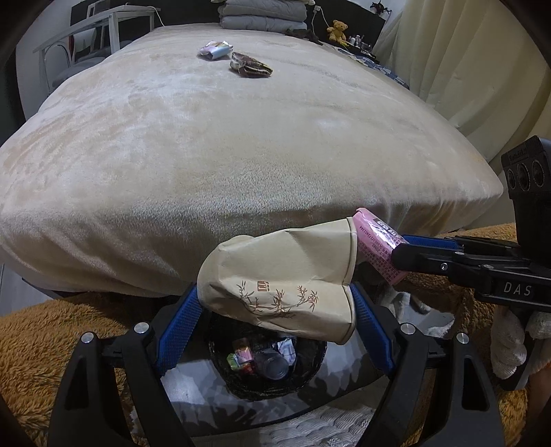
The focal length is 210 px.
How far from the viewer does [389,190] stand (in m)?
0.207

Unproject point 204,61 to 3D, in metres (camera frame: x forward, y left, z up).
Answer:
(0.257, 0.122, 0.280)

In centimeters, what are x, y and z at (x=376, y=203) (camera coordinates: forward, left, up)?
(20.2, -10.3, 2.7)

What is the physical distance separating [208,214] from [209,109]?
4.37 inches

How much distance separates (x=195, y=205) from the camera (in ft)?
0.456

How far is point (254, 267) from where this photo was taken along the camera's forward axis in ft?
0.334

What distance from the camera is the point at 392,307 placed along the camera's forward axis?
0.557 meters

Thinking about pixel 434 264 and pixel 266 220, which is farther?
pixel 266 220

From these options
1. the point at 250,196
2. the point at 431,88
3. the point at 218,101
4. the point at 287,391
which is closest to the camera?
the point at 250,196

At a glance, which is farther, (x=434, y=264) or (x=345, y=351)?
(x=345, y=351)

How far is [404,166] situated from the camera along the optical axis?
231 mm

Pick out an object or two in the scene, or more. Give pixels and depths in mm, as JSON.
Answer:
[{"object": "beige-blanketed bed", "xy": [241, 155], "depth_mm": 158}, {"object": "crushed paper cup", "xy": [279, 275], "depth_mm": 104}, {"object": "black trash bin", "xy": [269, 385], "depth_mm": 349}]

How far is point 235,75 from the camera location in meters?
0.248

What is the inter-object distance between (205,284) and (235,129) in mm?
135

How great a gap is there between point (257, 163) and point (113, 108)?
0.181m

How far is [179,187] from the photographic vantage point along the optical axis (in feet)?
0.444

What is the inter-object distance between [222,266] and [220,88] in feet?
0.732

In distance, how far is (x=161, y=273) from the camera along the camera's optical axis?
169 millimetres
